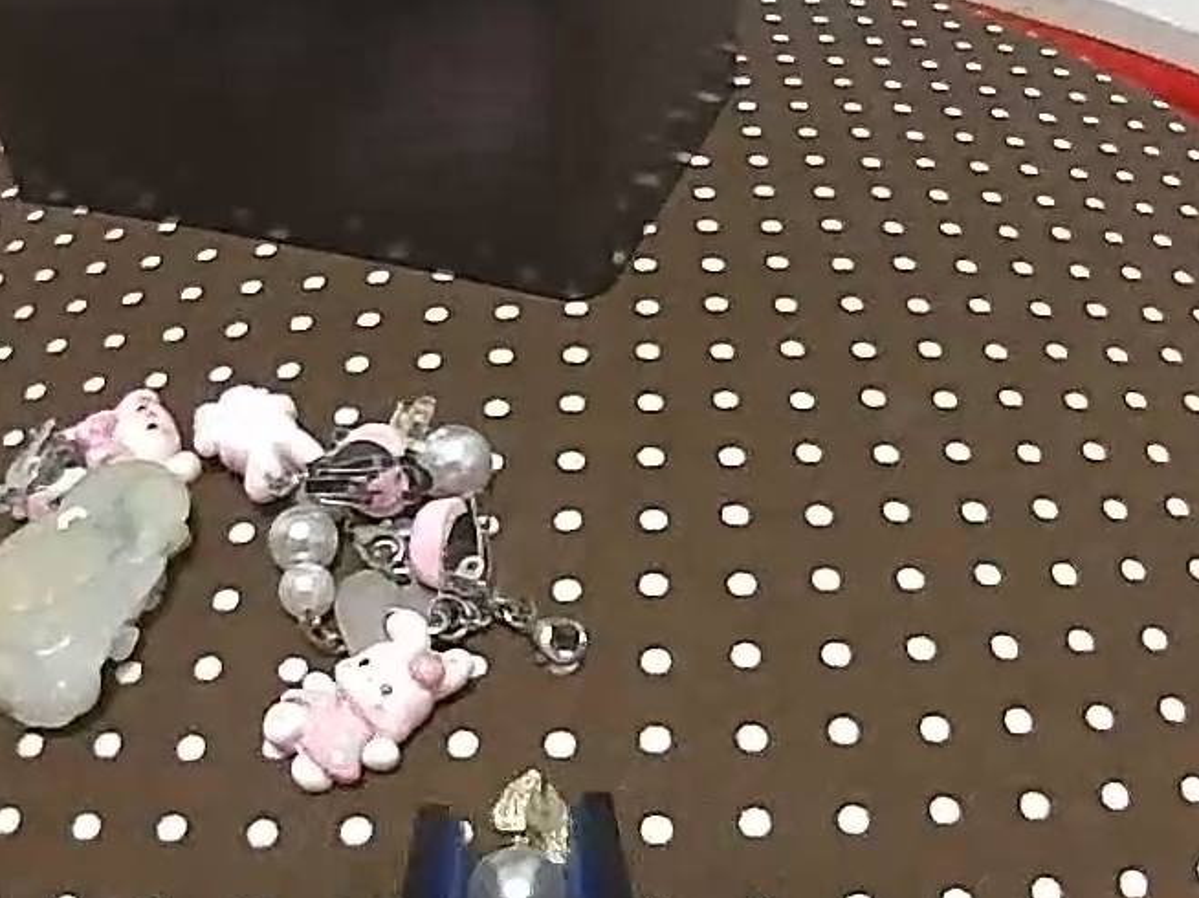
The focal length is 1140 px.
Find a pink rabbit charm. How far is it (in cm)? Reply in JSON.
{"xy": [347, 724], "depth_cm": 13.7}
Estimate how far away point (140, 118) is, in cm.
19.9
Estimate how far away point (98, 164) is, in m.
0.21
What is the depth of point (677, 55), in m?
0.19
